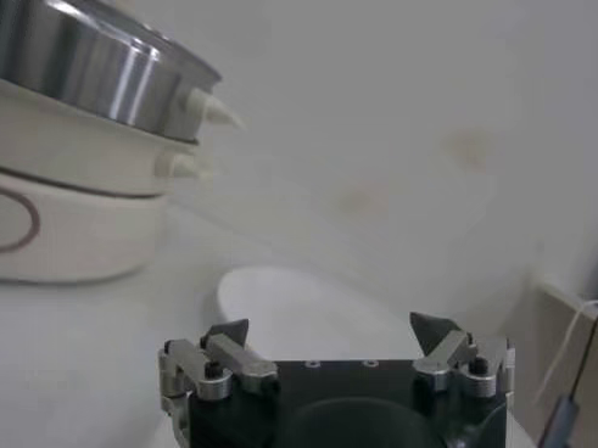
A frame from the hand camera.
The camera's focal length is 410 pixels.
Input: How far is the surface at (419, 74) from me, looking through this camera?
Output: 28.1 inches
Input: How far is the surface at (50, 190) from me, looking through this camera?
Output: 12.0 inches
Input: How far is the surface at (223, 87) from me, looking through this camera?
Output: 29.2 inches
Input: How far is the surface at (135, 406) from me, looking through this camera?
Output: 10.1 inches
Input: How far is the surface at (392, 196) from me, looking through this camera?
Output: 29.6 inches
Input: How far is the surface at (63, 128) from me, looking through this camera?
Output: 11.5 inches
